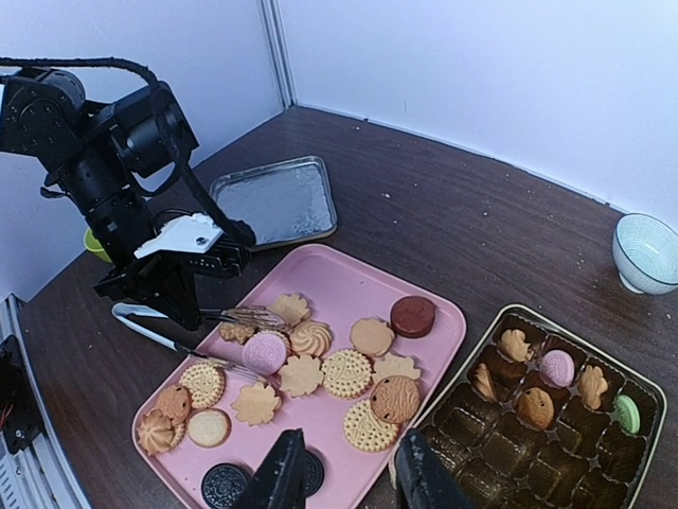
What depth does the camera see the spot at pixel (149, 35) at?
Somewhere near 0.487 m.
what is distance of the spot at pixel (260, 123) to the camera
Approximately 0.778 m.
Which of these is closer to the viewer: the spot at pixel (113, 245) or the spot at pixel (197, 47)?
Pretty sure it's the spot at pixel (113, 245).
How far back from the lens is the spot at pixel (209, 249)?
I'd estimate 0.261 m.
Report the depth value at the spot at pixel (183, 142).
Estimated at 0.261 m.
